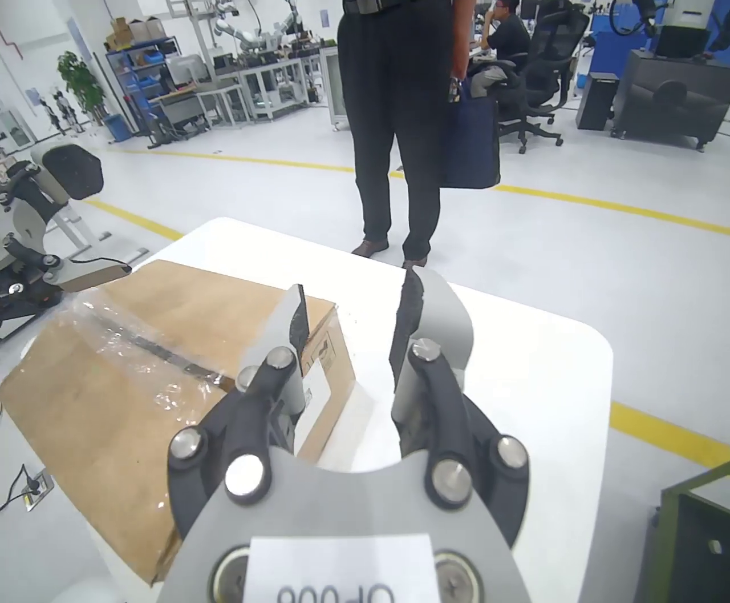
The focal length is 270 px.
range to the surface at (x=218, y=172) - 2.92 meters
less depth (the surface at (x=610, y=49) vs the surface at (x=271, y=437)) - The surface at (x=271, y=437)
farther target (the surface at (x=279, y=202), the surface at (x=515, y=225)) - The surface at (x=279, y=202)
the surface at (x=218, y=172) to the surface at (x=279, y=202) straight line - 1.28 meters
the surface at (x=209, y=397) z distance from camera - 0.22 meters
